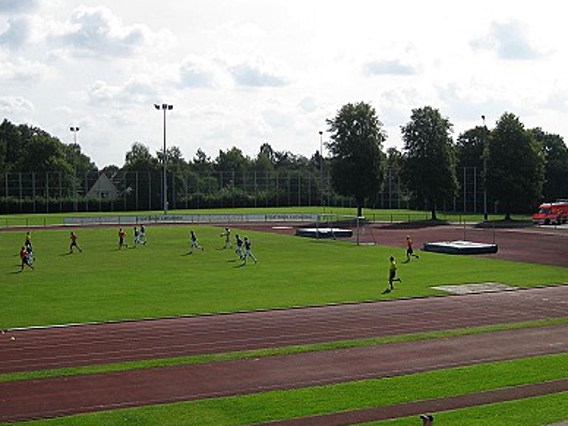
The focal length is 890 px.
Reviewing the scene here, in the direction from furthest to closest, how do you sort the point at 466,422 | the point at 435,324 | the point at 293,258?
the point at 293,258, the point at 435,324, the point at 466,422

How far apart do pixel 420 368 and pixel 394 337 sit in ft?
15.7

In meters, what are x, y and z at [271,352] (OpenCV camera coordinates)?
(-0.38, 4.21, 26.71)

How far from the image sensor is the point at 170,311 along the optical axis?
34.6 metres

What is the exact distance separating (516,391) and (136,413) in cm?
914

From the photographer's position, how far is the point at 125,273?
156ft

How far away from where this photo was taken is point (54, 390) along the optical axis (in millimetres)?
21923

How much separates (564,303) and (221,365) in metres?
18.7

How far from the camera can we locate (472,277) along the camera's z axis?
46288mm

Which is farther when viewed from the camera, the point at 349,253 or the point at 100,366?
the point at 349,253

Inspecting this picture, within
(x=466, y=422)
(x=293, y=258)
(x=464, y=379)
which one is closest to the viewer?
(x=466, y=422)

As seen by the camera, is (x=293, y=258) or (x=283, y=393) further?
(x=293, y=258)

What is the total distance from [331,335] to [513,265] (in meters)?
26.0

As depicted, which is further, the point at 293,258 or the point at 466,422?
the point at 293,258

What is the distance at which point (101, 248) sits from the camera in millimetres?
63070

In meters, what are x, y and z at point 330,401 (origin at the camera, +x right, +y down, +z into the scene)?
(1.08, 4.41, 20.56)

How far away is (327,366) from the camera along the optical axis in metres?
24.6

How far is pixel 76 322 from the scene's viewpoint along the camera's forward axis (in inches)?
1253

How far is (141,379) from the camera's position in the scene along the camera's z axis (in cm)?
2293

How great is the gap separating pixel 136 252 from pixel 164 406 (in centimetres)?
4031

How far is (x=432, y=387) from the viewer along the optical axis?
72.0ft

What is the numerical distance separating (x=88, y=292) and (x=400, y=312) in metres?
14.4

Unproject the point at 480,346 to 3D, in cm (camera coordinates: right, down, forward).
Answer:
(618, 418, 2765)
